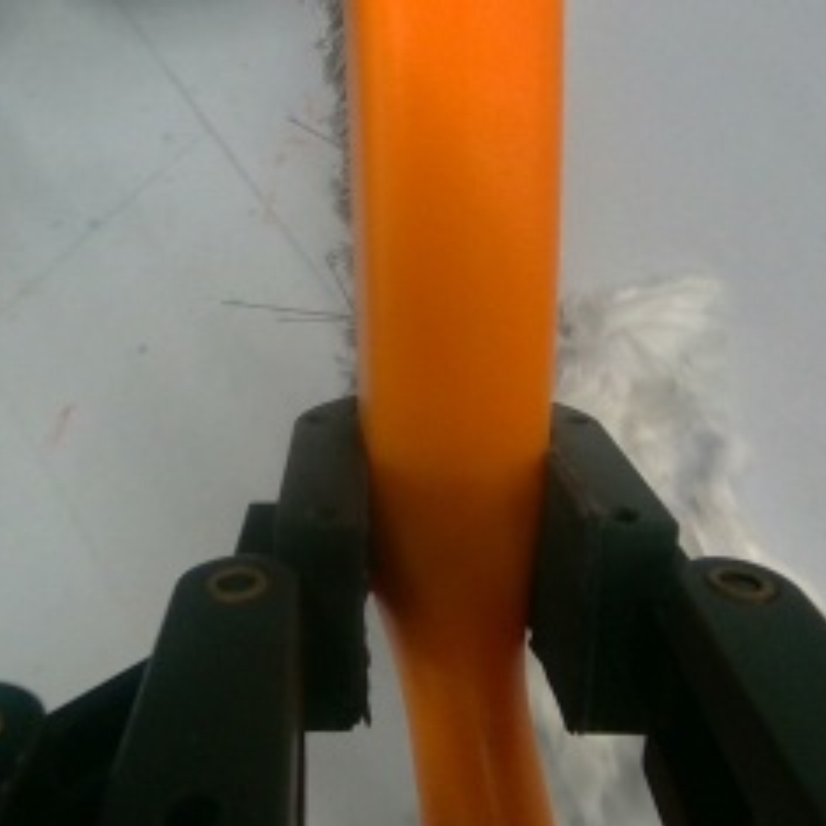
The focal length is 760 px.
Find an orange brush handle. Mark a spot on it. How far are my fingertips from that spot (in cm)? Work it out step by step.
Where the fingertips would meet: pixel (433, 463), depth ≈ 11.2 cm
Orange brush handle: pixel (453, 68), depth ≈ 7.8 cm
Forward = object depth − fingertip depth = 7.8 − 11.2 = -3.4 cm
Right of the fingertips ≈ -0.1 cm
Down from the fingertips ≈ -4.3 cm
Straight-line distance = √(forward² + right² + down²) = √((-3.4)² + (-0.1)² + (-4.3)²) = 5.5 cm
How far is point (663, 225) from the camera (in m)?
0.17
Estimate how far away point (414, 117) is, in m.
0.08
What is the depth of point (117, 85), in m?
0.22
